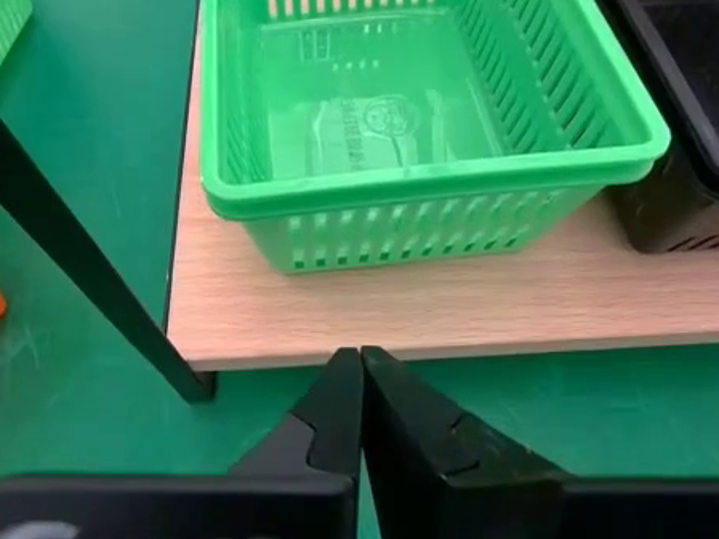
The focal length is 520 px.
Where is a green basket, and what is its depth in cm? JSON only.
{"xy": [429, 112], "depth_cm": 20.5}
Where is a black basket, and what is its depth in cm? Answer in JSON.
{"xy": [718, 40], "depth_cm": 22.5}
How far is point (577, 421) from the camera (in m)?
0.198
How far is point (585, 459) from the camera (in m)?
0.191
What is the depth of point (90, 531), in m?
0.036
